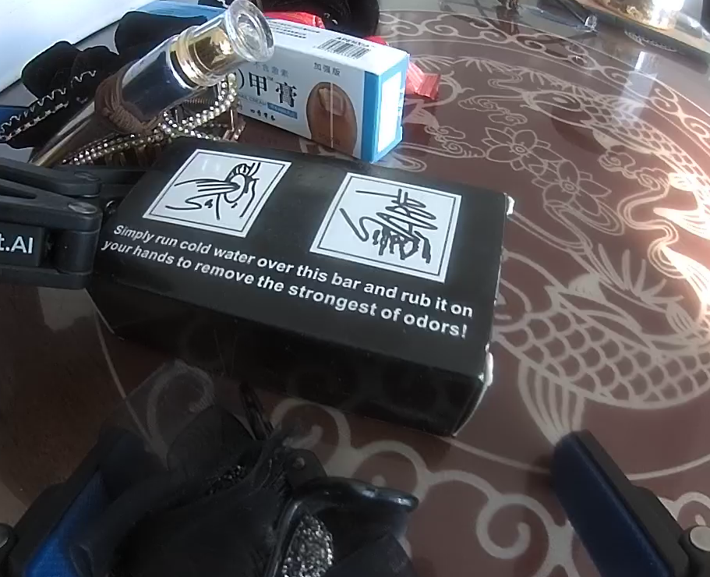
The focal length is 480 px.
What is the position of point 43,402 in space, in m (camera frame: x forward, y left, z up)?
(0.114, 0.090, -0.033)

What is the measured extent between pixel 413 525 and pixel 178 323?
0.071 metres

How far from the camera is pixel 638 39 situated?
0.948 ft

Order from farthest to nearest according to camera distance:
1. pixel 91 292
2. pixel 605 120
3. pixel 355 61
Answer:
1. pixel 605 120
2. pixel 355 61
3. pixel 91 292

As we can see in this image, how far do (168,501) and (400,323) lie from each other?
2.25 inches

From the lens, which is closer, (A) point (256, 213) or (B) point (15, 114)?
(A) point (256, 213)

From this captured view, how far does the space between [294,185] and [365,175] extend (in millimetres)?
18

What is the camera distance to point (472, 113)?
0.199 m

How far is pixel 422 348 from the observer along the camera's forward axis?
8.9 cm

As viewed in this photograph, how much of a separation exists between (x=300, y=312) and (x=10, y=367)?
103 mm

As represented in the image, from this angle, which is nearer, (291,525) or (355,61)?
(291,525)

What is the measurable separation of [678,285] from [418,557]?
0.129 m

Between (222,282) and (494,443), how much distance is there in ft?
0.251

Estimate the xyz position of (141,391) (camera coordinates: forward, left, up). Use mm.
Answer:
(118, 58, -28)

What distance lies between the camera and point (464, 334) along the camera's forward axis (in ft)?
0.298

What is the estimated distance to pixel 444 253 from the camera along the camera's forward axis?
10.1 centimetres

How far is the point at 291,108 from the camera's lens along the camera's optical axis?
0.170 metres

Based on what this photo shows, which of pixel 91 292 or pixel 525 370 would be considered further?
pixel 525 370

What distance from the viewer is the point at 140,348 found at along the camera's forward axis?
125 mm

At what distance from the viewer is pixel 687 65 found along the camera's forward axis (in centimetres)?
27.3

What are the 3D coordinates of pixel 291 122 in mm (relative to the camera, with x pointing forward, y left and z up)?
(176, 25, 64)

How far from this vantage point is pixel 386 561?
79mm

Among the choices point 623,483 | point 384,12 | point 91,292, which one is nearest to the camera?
point 623,483
